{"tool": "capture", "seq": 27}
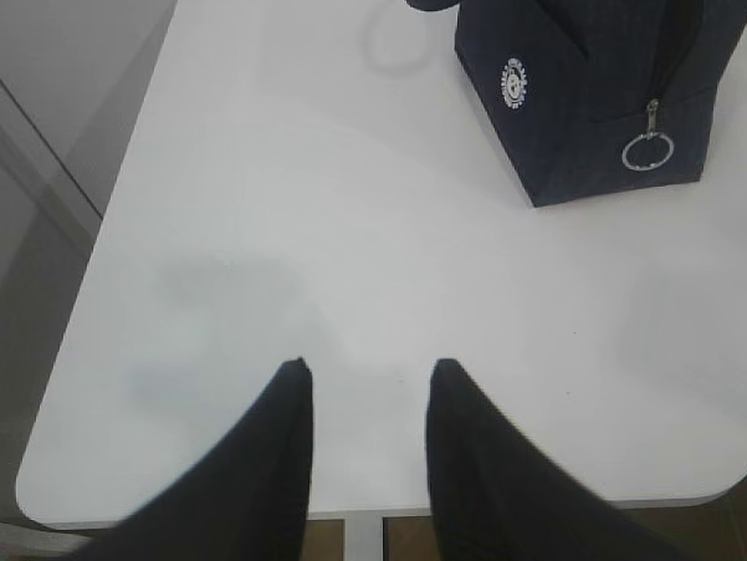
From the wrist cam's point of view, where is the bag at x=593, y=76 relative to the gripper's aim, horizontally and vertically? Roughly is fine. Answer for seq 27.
13 centimeters to the right / 4 centimeters up
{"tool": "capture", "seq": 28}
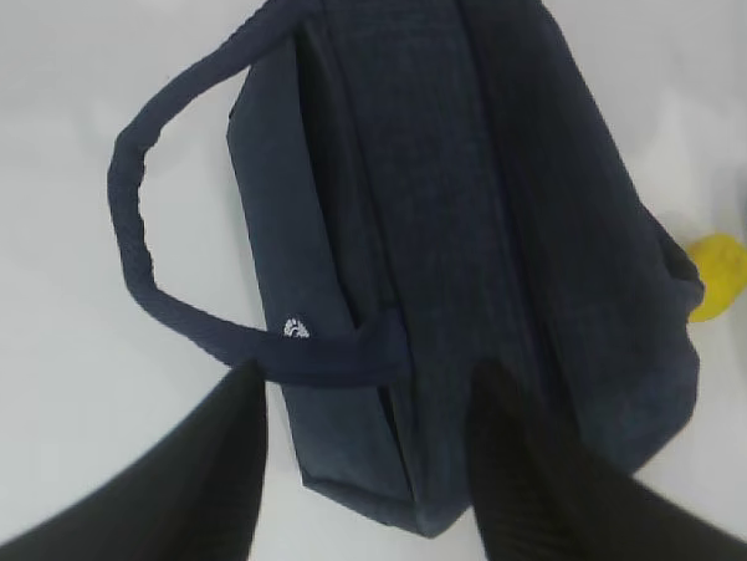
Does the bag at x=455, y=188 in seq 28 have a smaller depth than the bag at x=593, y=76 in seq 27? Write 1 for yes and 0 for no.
1
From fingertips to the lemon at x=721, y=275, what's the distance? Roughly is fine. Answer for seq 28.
36 centimeters
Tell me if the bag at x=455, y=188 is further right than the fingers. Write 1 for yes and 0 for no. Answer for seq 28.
1
